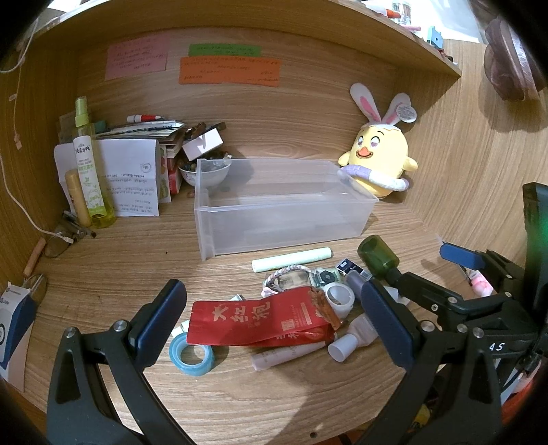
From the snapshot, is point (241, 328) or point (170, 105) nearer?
point (241, 328)

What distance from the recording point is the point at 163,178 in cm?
33.3

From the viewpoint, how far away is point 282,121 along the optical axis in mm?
439

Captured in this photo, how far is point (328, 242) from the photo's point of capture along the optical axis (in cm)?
31.5

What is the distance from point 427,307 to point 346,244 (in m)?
0.21

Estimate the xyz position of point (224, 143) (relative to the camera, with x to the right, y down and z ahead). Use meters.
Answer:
(-0.109, -0.171, 0.436)

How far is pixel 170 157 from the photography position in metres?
0.32

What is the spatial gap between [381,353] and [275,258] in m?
0.17

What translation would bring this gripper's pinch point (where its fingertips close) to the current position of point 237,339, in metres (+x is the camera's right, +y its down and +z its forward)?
(-0.030, 0.065, 0.025)

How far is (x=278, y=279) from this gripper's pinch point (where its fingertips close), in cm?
10.8

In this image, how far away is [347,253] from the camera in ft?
0.98

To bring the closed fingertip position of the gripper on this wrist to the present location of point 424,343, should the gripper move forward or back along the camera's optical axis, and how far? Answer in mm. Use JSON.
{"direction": "back", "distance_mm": 79}

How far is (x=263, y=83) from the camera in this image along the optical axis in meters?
0.38

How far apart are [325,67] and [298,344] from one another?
51.8 cm

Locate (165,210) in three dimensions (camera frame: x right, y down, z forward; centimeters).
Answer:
(-19.2, -1.9, 33.8)

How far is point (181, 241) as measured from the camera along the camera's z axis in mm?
281

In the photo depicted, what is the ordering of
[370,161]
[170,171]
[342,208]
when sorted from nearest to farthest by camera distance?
1. [342,208]
2. [170,171]
3. [370,161]

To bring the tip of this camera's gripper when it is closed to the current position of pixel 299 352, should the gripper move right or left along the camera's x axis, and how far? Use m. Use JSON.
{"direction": "right", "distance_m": 0.024}

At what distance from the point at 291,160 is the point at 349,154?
8.03 inches

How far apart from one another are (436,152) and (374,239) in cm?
29.1

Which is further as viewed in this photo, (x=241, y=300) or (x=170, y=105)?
(x=170, y=105)

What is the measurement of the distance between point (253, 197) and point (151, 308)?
0.34 m

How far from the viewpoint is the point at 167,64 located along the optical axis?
0.30 m

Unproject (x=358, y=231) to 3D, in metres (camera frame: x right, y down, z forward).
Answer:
(0.138, 0.016, 0.325)

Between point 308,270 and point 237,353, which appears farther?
point 308,270

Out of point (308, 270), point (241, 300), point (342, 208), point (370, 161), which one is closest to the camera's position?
point (241, 300)

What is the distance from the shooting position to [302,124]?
454mm
